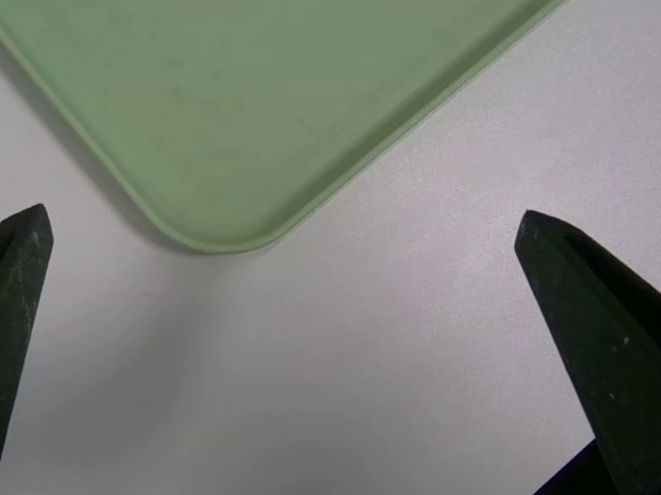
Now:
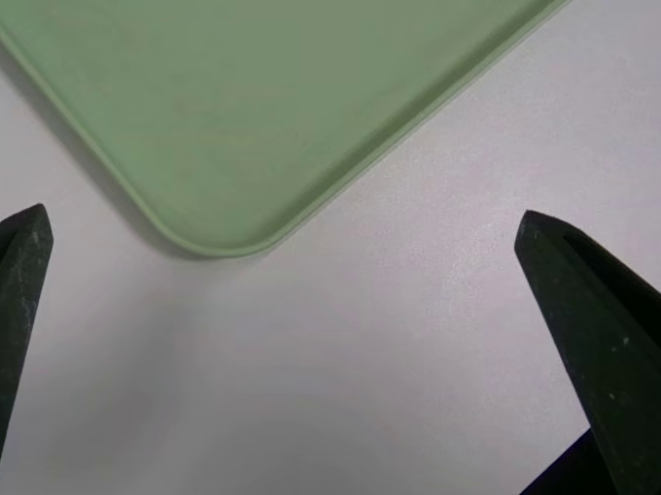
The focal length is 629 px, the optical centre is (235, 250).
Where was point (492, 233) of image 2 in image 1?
[505, 227]
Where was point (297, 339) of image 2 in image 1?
[302, 337]
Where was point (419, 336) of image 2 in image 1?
[429, 334]
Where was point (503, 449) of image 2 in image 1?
[513, 450]
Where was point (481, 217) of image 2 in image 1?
[495, 210]
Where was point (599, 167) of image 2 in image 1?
[620, 157]
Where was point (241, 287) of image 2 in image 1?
[244, 283]
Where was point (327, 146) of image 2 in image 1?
[334, 134]
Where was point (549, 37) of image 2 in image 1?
[570, 18]
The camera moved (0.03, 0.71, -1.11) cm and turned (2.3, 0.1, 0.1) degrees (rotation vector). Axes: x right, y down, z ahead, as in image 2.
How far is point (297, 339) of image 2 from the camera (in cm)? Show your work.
In image 1: (302, 337)
Lens distortion: small
With the camera's turn undone = (302, 337) rotated by (-2.3, -0.1, -0.1) degrees = (301, 363)
Disparity in y = 363 - 339 = 24 px
Pixels from centre = 363 - 250 = 113 px
Depth = (focal length × move down - pixels from centre × move ahead) / disparity = (629 × 0.71 - 113 × (-1.11)) / 24 = (446.59 - (-125.43)) / 24 = 572.02 / 24 = 23.8 cm
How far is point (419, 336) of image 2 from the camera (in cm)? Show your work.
In image 1: (429, 334)
Lens distortion: small
With the camera's turn undone = (429, 334) rotated by (-2.3, -0.1, -0.1) degrees = (429, 359)
Disparity in y = 359 - 336 = 23 px
Pixels from centre = 359 - 250 = 109 px
Depth = (focal length × move down - pixels from centre × move ahead) / disparity = (629 × 0.71 - 109 × (-1.11)) / 23 = (446.59 - (-120.99)) / 23 = 567.58 / 23 = 24.7 cm
